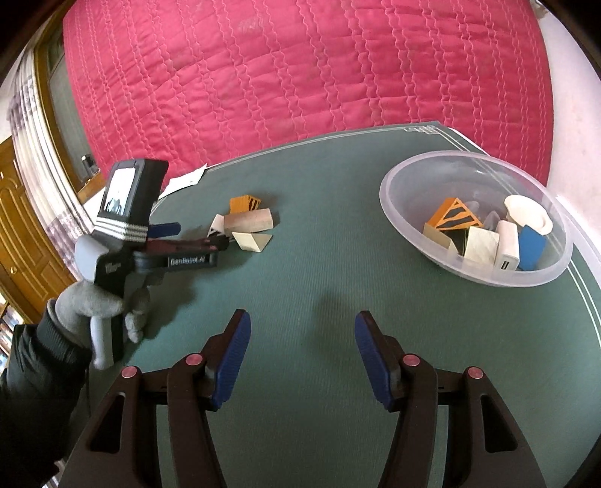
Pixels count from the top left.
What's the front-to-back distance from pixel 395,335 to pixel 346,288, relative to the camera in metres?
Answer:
0.043 m
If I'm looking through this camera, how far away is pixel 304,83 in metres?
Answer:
0.455 m
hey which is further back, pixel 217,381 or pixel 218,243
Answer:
pixel 218,243
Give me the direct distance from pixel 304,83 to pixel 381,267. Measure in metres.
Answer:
0.507 m
